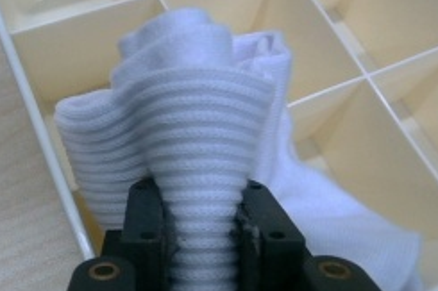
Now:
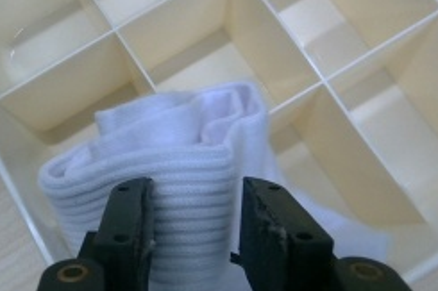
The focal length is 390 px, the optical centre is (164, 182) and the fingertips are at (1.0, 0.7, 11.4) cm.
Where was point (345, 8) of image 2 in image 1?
[367, 40]
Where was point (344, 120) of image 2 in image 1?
[389, 122]
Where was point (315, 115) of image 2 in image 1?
[348, 118]
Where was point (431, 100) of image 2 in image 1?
out of view
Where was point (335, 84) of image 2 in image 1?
[378, 83]
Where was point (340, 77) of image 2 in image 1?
[384, 77]
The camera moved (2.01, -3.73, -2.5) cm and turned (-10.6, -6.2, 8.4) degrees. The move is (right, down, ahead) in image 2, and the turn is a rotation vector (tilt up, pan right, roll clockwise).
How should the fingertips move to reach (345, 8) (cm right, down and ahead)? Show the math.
In image 1: (367, 40)
Lens distortion: small
Without the rotation = (367, 40) rotated by (10.6, 6.2, -8.4) degrees = (416, -100)
Disparity in y = -100 - 8 = -108 px
Pixels from centre = -100 - 182 = -282 px
Depth = (focal length * move down - pixels from centre * move ahead) / disparity = (390 * (-3.73) - (-282) * (-2.5)) / (-108) = (-1454.7 - 705) / (-108) = -2159.7 / (-108) = 20.0 cm
Right of the camera ≈ 9.4 cm
Down from the camera ≈ -9.1 cm
Offset = (right, down, depth) - fingertips = (9.4, -9.1, 20.0) - (1.0, 0.7, 11.4) = (8.4, -9.8, 8.6) cm
Between the fingers? no
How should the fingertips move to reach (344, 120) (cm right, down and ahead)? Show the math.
In image 1: (389, 122)
Lens distortion: small
Without the rotation = (389, 122) rotated by (10.6, 6.2, -8.4) degrees = (446, -3)
Disparity in y = -3 - 120 = -123 px
Pixels from centre = -3 - 182 = -185 px
Depth = (focal length * move down - pixels from centre * move ahead) / disparity = (390 * (-3.73) - (-185) * (-2.5)) / (-123) = (-1454.7 - 462.5) / (-123) = -1917.2 / (-123) = 15.6 cm
Right of the camera = (x - centre x) * depth / focal length = (344 - 164) * 15.6 / 390 = 7.2 cm
Down from the camera = (y - centre y) * depth / focal length = (120 - 182) * 15.6 / 390 = -2.5 cm
Offset = (right, down, depth) - fingertips = (7.2, -2.5, 15.6) - (1.0, 0.7, 11.4) = (6.2, -3.2, 4.2) cm
Between the fingers? no
